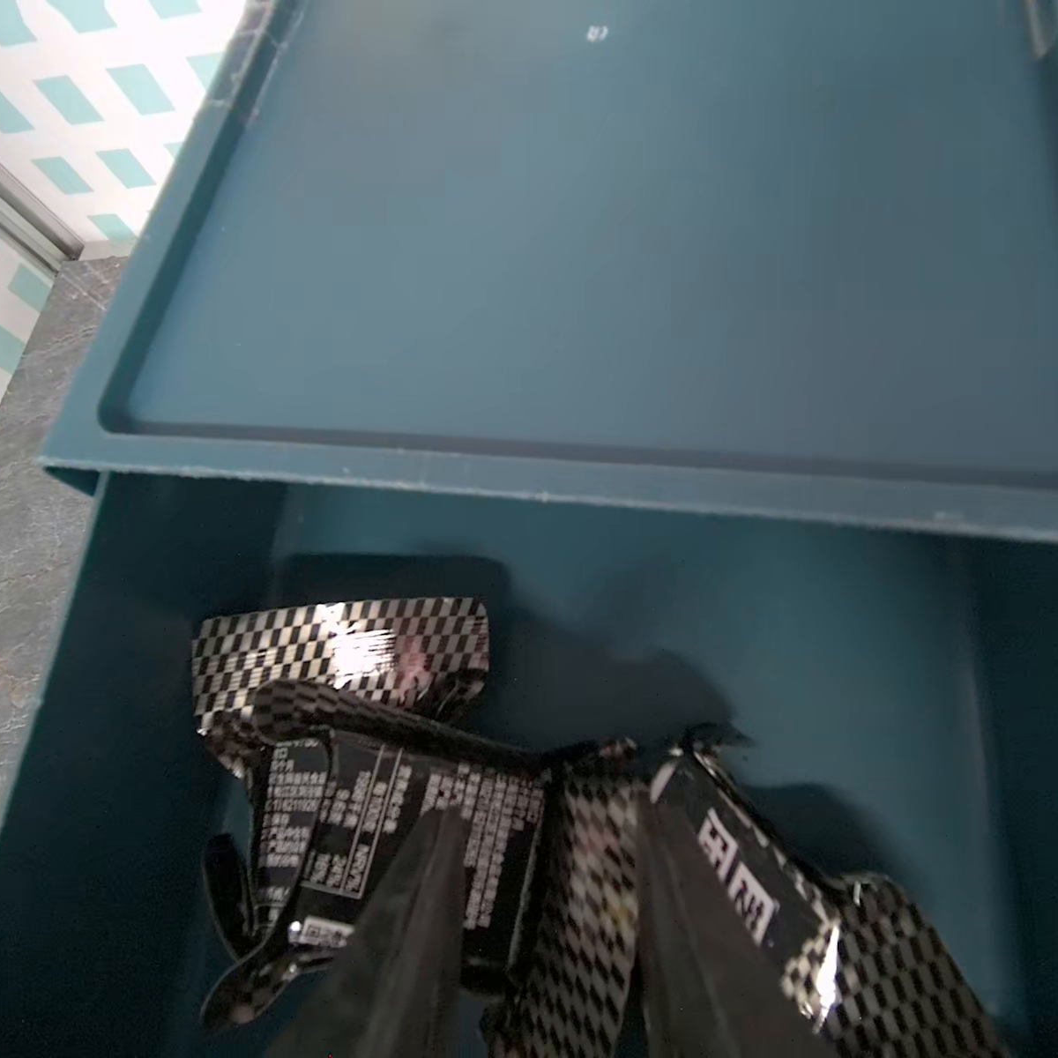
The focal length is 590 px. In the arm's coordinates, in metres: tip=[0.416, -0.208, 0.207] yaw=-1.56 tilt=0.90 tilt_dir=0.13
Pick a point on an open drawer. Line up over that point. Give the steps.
Open drawer: at (141, 685)
Spot straight below the gripper: (555, 838)
Error right in the image ≈ -0.084 m
Error up in the image ≈ 0.027 m
Image right, in the arm's axes = (cos(yaw), sin(yaw)) = (cos(-1.56), sin(-1.56)) = (0.011, -1.000)
Image up, in the arm's axes = (-sin(yaw), cos(yaw)) = (1.000, 0.011)
Move = error right × image right + error up × image up = -0.084 × (0.011, -1.000) + 0.027 × (1.000, 0.011) = (0.026, 0.084) m
New position = tip + move = (0.416, -0.208) + (0.026, 0.084) = (0.442, -0.124) m
Length of the move = √(0.026² + 0.084²) = 0.088 m
Lined up before moving (within 0.02 m)? 0.088 ≥ 0.02, so no
